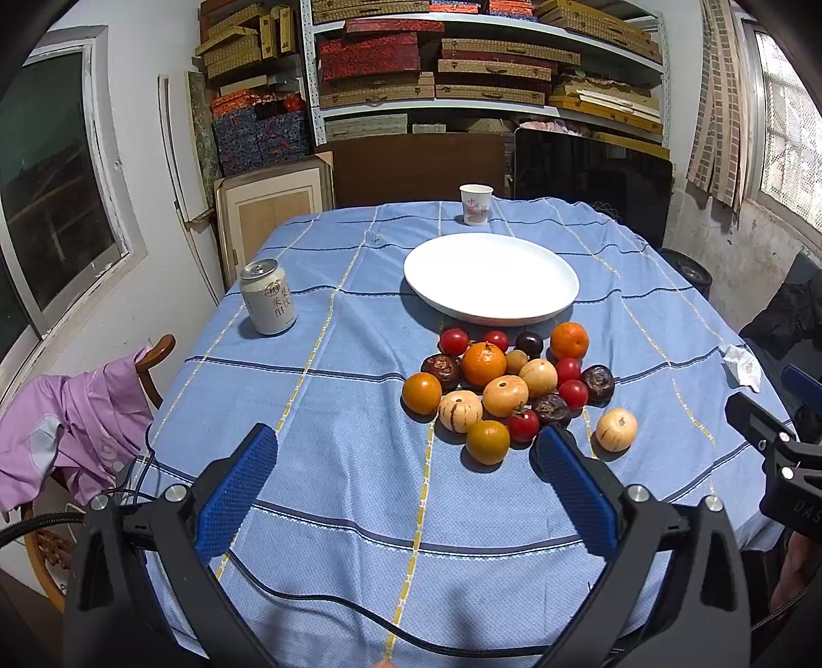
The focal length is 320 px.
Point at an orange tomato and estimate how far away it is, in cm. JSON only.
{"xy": [483, 360], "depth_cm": 30.4}
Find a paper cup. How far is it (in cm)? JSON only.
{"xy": [475, 196], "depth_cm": 60.9}
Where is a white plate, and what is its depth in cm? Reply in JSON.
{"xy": [483, 279], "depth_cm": 46.9}
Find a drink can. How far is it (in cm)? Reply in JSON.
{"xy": [263, 286], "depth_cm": 36.2}
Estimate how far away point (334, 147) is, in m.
1.279
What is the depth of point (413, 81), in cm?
107.7
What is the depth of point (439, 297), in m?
0.433
